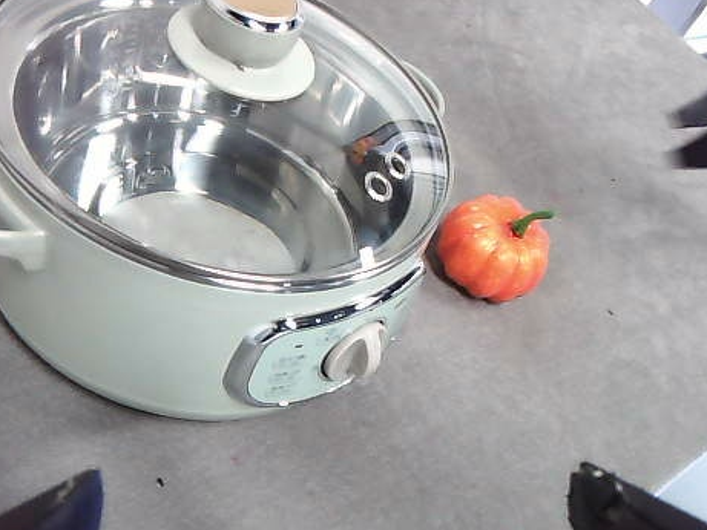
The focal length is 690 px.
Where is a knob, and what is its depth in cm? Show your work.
Location: (353, 359)
Edge pixels: (327, 376), (386, 337)
Apparent span = sqrt((386 - 327)**2 + (376 - 337)**2) = 71 px
Physical span ~ 3.7 cm
Distance = focal length * physical span / apparent span = 690 * 3.7 / 71 = 36.0 cm
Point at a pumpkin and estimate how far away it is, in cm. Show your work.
Location: (493, 247)
Edge pixels: (481, 298), (506, 197)
Apparent span = sqrt((506 - 481)**2 + (298 - 197)**2) = 104 px
Physical span ~ 8.1 cm
Distance = focal length * physical span / apparent span = 690 * 8.1 / 104 = 53.7 cm
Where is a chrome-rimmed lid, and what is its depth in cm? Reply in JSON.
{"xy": [40, 11], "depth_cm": 33.3}
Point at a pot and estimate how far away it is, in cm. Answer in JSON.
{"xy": [210, 170], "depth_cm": 47.6}
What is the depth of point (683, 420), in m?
0.53
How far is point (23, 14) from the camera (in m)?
0.32
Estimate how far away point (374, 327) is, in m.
0.35
